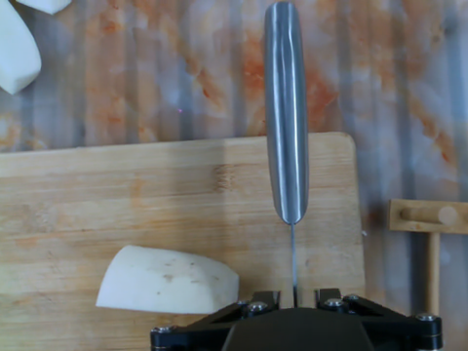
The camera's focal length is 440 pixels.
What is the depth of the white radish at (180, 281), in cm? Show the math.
Actual size ≈ 8.1 cm
Opposite edges: (105, 275), (237, 287)
Size in pixels = √((237 − 105)² + (287 − 275)²) = 133 px
Depth = focal length × actual size ÷ size in pixels = 440 × 8.1 ÷ 133 = 26.8 cm
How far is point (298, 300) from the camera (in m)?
0.295
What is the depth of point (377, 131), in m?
0.323
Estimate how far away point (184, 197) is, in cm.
30.6
